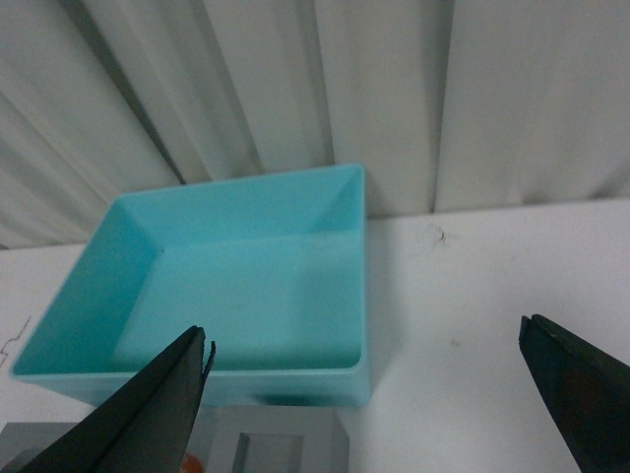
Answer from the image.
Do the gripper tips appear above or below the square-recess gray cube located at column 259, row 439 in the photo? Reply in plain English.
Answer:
The gripper tips appear above the square-recess gray cube located at column 259, row 439 in the photo.
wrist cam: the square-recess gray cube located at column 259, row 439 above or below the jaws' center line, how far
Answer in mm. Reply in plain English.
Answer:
Around 207 mm down, I think.
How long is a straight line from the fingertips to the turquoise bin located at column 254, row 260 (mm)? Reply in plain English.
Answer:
I'd put it at 415 mm.
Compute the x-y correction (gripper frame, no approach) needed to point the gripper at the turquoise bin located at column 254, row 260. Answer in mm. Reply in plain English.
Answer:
Go 88 mm left and 205 mm down.
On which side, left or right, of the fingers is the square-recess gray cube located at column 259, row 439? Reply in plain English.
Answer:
Left.
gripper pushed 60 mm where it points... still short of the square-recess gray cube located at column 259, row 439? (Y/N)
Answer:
Y
